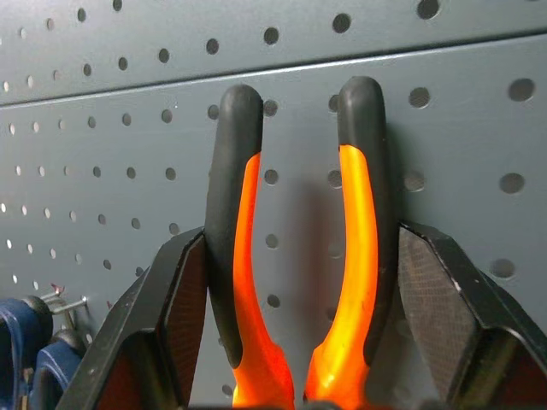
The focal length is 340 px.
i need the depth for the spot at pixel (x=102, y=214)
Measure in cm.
Around 17 centimetres.
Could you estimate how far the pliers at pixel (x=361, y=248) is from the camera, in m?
Around 0.08 metres.
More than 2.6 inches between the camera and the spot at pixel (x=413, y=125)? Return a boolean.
True
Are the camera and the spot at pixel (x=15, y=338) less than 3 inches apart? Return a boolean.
False
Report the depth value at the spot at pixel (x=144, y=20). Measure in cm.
Around 14 centimetres.
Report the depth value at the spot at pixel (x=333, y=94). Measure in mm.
Around 111 millimetres.
